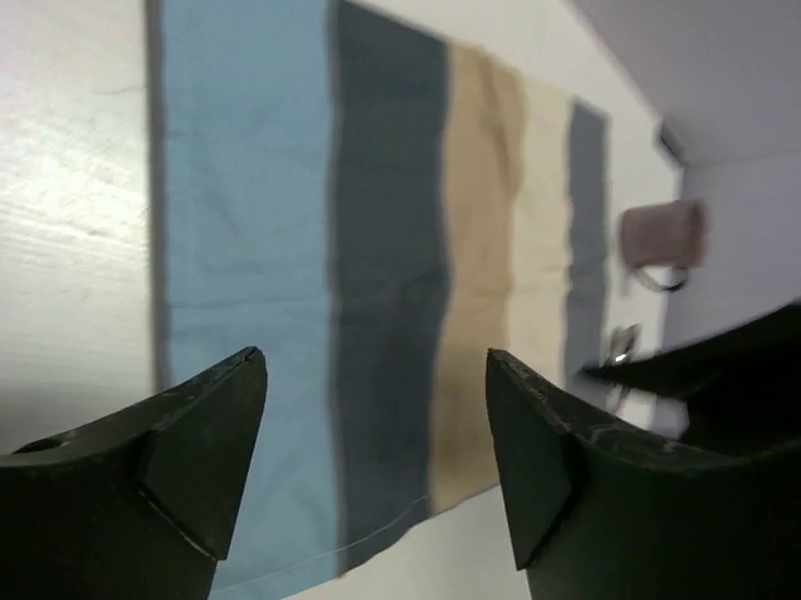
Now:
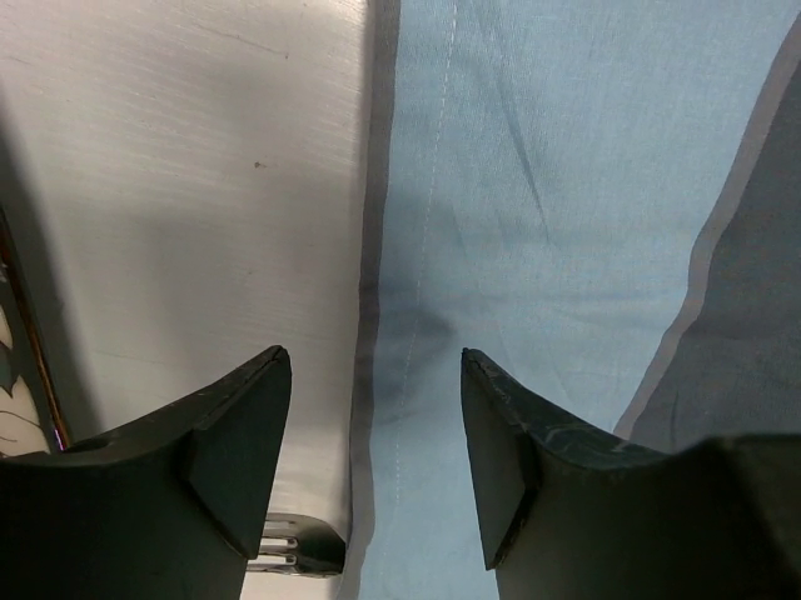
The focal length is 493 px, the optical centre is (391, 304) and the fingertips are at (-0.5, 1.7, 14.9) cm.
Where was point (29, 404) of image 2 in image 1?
out of view
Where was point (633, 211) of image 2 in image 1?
[291, 254]
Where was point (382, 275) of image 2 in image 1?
[171, 295]
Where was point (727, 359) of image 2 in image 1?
[366, 337]
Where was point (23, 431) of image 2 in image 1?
out of view
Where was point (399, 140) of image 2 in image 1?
[172, 216]
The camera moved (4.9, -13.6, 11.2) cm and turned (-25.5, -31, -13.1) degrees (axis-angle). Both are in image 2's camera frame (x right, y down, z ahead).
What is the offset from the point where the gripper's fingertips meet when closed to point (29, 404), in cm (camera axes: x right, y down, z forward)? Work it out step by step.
In image 1: out of view, so can't triangulate
Depth by eye ≈ 14.1 cm
Right of the camera ≈ -10.5 cm
Down from the camera ≈ 2.9 cm
Offset = (right, down, depth) - fingertips = (-10.5, 2.9, 14.1) - (-0.5, 1.7, 14.9) = (-10.0, 1.2, -0.8) cm
Between the fingers? no
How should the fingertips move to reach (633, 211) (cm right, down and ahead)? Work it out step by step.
In image 1: (291, 254)
Lens distortion: small
Corrected for the turn = (291, 254) rotated by (25.5, 31, 13.1) degrees = (624, -2)
Disparity in y = -2 - 211 = -213 px
Pixels from centre = -2 - 304 = -306 px
Depth = (focal length × move down - pixels from centre × move ahead) / disparity = (493 × (-13.6) - (-306) × 11.2) / (-213) = (-6704.8 - (-3427.2)) / (-213) = -3277.6 / (-213) = 15.4 cm
Right of the camera = (x - centre x) × depth / focal length = (633 - 391) × 15.4 / 493 = 7.6 cm
Down from the camera = (y - centre y) × depth / focal length = (211 - 304) × 15.4 / 493 = -2.9 cm
Offset = (right, down, depth) - fingertips = (7.6, -2.9, 15.4) - (-0.5, 1.7, 14.9) = (8.1, -4.6, 0.5) cm
Between the fingers? no
